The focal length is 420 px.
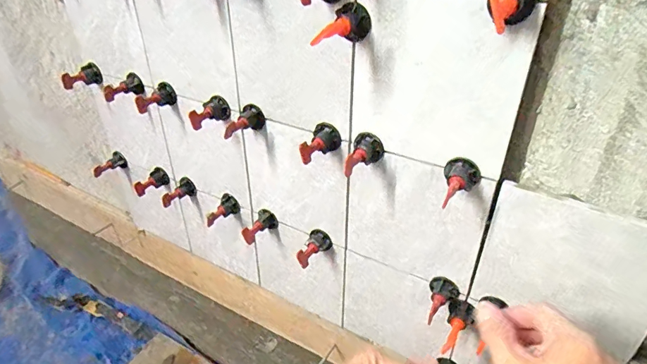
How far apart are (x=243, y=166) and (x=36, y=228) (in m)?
1.049

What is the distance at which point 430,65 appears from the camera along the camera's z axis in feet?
1.183

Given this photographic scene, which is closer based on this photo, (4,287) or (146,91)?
(146,91)

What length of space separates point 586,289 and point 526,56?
225mm

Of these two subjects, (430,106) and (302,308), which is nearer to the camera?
(430,106)

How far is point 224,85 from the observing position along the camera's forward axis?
1.648ft

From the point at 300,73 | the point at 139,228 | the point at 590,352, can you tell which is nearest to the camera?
the point at 590,352

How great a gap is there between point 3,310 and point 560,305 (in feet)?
4.243

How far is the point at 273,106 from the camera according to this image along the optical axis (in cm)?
47.3

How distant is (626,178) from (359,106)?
23.5cm

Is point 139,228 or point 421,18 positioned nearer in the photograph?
point 421,18

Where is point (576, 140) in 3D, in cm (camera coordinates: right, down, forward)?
(20.9, -3.4, 34.5)

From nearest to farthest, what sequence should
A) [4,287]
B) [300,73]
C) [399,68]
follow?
1. [399,68]
2. [300,73]
3. [4,287]

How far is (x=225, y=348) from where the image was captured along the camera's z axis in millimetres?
907

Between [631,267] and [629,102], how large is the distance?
0.139m

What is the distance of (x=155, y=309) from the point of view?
1052 mm

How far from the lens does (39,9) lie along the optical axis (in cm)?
67.3

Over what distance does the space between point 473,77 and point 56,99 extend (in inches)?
30.46

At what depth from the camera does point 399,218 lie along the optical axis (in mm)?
457

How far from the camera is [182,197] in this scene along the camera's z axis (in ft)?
2.150

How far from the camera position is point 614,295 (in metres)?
0.370

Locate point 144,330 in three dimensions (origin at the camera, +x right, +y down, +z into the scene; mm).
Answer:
(-440, 366, 1027)

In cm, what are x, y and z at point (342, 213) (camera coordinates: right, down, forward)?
(2.3, 3.7, 49.5)
